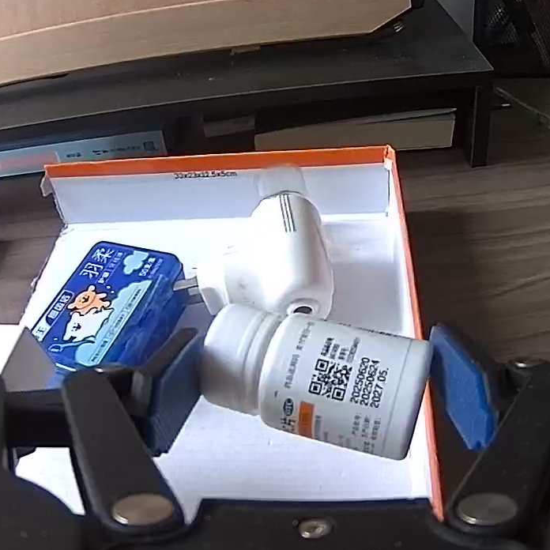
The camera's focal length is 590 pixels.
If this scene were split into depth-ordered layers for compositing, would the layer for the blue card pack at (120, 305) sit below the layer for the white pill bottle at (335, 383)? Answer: Yes.
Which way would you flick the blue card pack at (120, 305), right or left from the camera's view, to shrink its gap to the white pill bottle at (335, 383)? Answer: Right.
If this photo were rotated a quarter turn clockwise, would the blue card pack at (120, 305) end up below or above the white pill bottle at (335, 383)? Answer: Above.
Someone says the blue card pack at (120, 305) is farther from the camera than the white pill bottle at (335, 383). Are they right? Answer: Yes.
